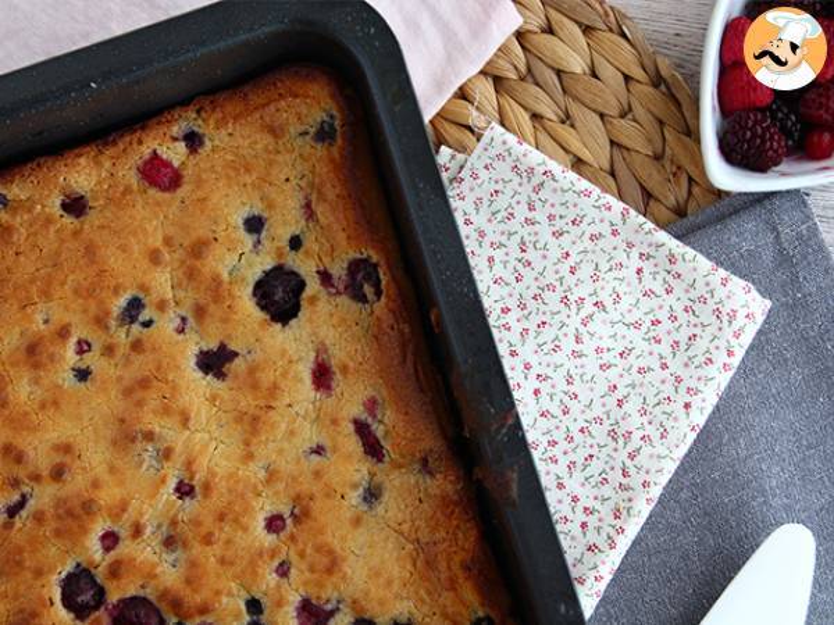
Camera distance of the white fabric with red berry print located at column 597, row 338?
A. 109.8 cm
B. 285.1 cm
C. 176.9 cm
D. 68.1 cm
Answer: D
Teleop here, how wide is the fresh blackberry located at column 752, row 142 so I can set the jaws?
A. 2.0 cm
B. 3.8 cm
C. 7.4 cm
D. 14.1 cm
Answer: A
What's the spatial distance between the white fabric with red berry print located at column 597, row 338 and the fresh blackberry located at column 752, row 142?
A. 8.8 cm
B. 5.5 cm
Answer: A
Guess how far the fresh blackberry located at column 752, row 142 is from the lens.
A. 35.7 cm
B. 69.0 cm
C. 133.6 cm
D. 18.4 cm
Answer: B
